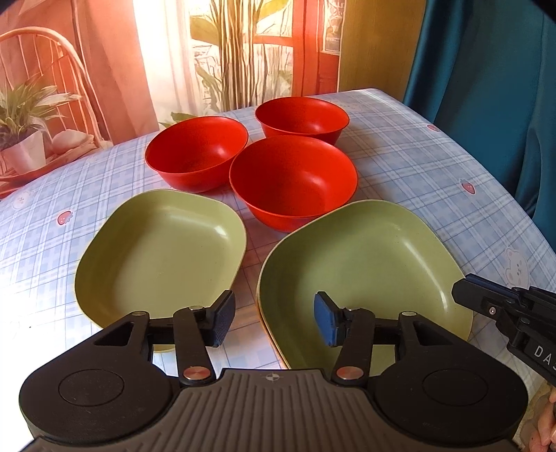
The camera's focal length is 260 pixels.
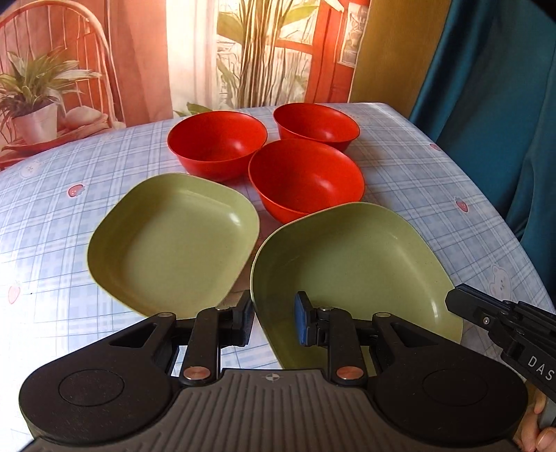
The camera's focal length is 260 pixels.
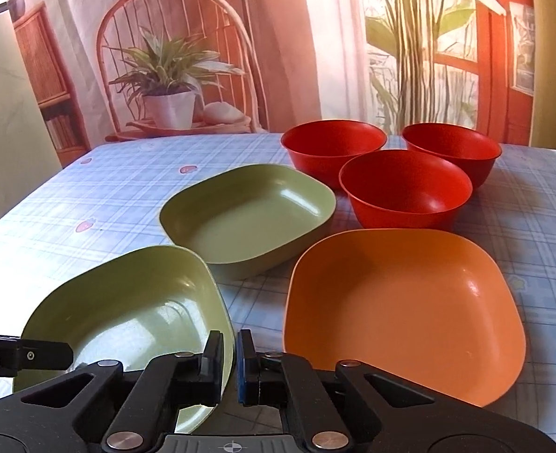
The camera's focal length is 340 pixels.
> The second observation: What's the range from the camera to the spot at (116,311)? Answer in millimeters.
It's roughly 193 mm from the lens.
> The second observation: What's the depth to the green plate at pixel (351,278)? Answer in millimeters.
It's roughly 171 mm from the lens.
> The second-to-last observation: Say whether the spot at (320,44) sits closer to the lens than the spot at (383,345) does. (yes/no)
No
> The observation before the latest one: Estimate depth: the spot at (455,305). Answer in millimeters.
It's 149 mm away.
